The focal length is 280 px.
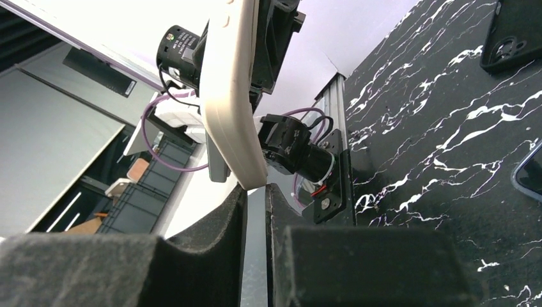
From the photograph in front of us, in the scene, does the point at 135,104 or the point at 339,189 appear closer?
the point at 339,189

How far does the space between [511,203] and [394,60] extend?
350mm

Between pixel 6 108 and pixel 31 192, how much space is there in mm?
899

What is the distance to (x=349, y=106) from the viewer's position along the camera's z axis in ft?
1.852

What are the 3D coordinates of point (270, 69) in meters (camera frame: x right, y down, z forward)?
(-0.001, -0.068, 0.218)

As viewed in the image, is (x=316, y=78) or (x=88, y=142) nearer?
(x=316, y=78)

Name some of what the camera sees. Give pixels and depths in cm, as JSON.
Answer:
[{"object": "black case", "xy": [516, 29], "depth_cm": 29.3}]

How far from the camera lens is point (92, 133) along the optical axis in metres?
2.854

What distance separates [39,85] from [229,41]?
3.692m

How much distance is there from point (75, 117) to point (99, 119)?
22.0 centimetres

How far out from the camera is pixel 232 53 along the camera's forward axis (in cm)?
10.7

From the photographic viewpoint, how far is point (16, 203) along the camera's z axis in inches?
92.50

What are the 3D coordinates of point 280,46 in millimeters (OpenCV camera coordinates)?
(8, -94, 236)

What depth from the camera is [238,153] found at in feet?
0.382

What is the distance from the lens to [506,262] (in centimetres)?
20.5

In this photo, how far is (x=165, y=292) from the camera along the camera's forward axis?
0.033 m

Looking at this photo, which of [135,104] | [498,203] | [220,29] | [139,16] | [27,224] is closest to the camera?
[220,29]

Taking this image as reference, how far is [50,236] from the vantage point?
33 mm
